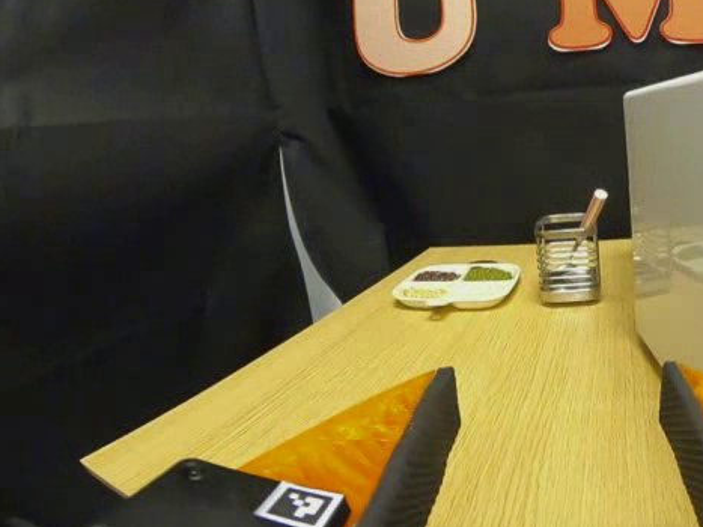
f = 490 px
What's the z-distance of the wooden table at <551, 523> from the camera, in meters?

0.228 m

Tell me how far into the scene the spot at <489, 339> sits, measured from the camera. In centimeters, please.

51.1 cm

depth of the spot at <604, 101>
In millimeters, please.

716 mm

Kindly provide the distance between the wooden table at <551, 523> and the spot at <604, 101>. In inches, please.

30.7 in

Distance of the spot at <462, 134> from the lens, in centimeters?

87.6 cm

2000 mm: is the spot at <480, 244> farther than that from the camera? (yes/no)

no

